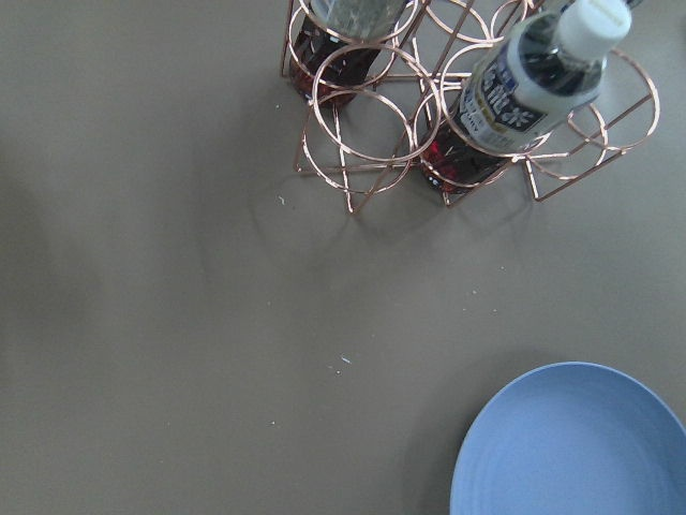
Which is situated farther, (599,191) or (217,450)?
(599,191)

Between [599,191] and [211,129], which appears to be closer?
[211,129]

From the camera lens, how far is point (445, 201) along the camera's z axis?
0.415 metres

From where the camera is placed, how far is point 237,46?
1.351 ft

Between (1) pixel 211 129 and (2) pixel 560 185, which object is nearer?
(1) pixel 211 129

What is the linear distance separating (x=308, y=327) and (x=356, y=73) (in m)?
0.198

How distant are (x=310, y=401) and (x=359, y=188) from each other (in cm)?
17.1

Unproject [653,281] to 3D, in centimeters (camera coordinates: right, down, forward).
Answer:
(27.1, 1.9, 43.6)

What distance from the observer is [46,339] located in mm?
343

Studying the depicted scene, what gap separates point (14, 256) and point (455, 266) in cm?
32.7

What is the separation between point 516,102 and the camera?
0.295 meters

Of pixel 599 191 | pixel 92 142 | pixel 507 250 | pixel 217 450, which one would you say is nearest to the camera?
pixel 217 450

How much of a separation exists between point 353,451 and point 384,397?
4.4 centimetres

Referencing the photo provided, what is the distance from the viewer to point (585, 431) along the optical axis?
0.389 m

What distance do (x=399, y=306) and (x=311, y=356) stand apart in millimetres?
79

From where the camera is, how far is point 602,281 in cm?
42.7

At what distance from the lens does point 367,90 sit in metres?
0.409

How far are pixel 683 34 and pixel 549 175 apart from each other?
0.768 ft

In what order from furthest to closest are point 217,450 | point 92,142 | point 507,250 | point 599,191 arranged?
point 599,191 → point 507,250 → point 92,142 → point 217,450

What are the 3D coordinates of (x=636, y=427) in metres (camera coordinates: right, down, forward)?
(0.229, 0.131, 0.388)

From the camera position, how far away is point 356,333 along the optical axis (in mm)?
381

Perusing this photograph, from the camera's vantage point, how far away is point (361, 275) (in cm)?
39.1

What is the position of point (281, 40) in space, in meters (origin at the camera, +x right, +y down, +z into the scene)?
(-0.052, -0.185, 0.420)
